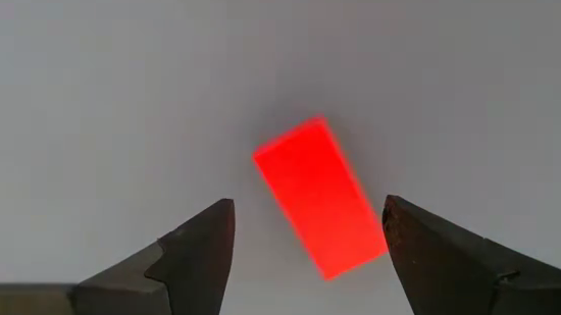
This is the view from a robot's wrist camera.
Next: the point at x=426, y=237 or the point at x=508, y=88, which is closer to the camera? Closer: the point at x=426, y=237
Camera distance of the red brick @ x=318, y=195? Approximately 130 mm.
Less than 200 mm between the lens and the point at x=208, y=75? Yes.
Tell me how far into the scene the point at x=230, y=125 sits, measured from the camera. Looks like 142 mm.
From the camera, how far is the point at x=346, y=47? Approximately 134 mm.
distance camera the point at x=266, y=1 130 mm or so.
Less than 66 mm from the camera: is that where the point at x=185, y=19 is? No.
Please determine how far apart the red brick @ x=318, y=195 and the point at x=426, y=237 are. Straight line: 56 mm.
